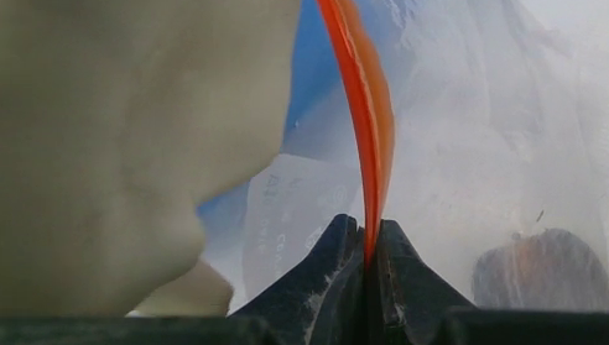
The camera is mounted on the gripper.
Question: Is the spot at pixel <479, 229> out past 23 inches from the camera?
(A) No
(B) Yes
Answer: (A) No

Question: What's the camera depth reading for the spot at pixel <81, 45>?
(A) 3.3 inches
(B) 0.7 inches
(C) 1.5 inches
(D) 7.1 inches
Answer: (A) 3.3 inches

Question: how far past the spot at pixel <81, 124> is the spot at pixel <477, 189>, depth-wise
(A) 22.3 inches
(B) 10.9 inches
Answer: (B) 10.9 inches

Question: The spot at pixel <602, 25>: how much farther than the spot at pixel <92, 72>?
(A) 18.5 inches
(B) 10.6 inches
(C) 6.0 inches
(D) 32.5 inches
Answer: (B) 10.6 inches

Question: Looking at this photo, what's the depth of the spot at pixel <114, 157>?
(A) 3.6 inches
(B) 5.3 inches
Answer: (A) 3.6 inches

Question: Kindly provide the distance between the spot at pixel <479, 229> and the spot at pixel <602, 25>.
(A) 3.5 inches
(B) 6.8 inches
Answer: (B) 6.8 inches

